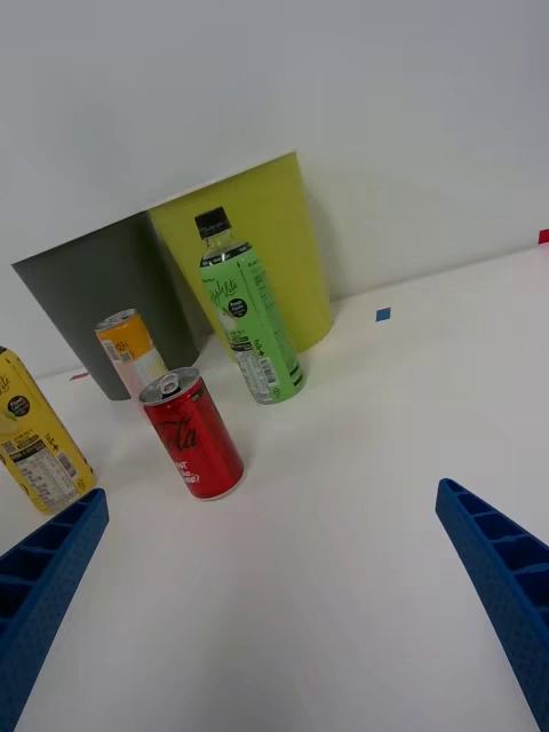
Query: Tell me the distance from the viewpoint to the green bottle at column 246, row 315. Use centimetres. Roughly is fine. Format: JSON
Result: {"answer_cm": 44}
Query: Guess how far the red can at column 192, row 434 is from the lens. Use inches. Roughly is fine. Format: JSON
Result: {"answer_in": 14}
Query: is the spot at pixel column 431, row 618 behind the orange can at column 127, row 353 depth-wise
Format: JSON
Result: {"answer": false}
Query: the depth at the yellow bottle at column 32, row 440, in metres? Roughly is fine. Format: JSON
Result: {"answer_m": 0.42}
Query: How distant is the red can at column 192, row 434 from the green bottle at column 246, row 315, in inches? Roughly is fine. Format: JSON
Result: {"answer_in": 6}
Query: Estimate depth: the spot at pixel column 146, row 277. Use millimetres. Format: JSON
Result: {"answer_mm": 598}
